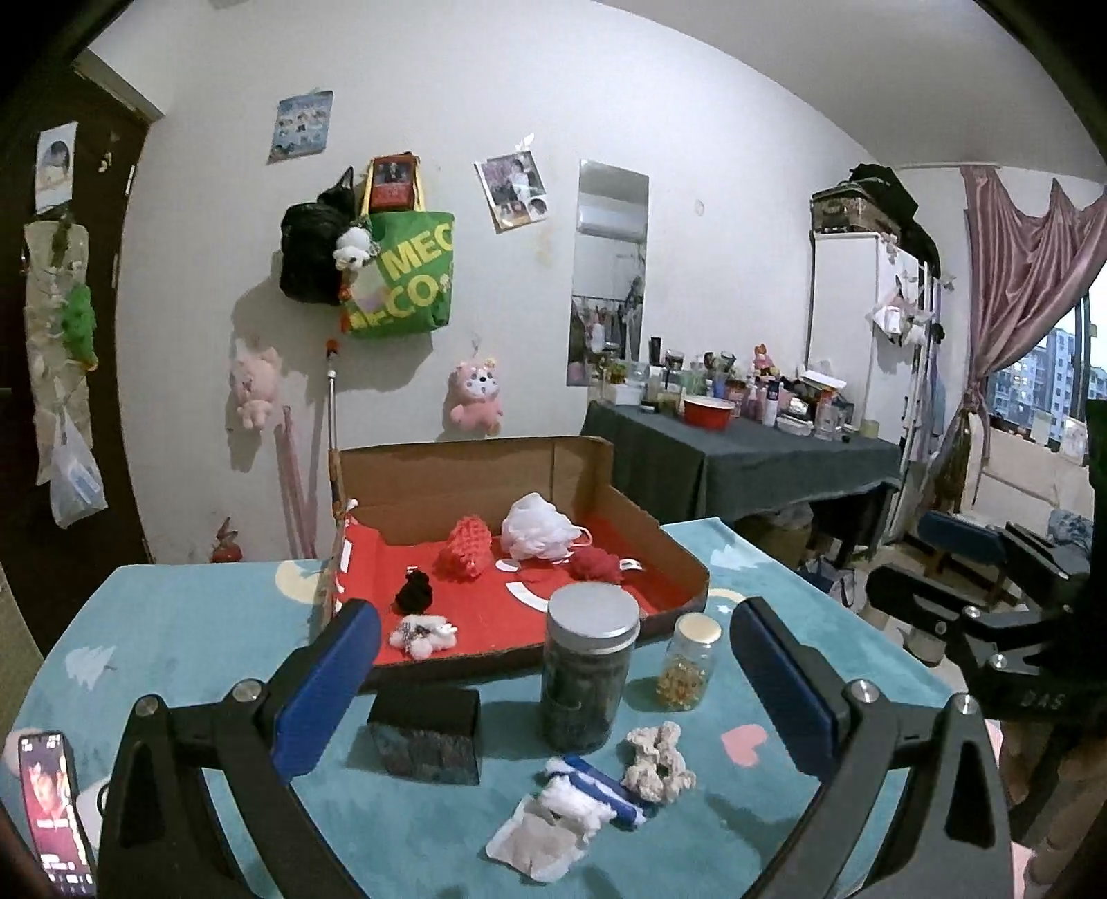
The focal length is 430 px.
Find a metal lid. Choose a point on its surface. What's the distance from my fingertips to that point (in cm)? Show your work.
Where the fingertips would meet: at (553, 590), depth ~ 13.1 cm
Metal lid: at (591, 611), depth ~ 24.3 cm
Ahead = object depth - fingertip depth = 24.3 - 13.1 = 11.2 cm
Right of the fingertips ~ 2.2 cm
Down from the fingertips ~ 4.3 cm
Distance = sqrt(ahead**2 + right**2 + down**2) = sqrt(11.2**2 + 2.2**2 + 4.3**2) = 12.2 cm
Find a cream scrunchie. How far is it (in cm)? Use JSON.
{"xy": [658, 761], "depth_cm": 24.2}
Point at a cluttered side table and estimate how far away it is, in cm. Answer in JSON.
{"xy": [748, 464], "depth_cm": 100.6}
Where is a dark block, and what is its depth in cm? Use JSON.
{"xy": [426, 737], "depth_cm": 21.0}
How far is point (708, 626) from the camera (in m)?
0.301
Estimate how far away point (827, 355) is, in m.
1.696
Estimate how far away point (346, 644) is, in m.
0.085
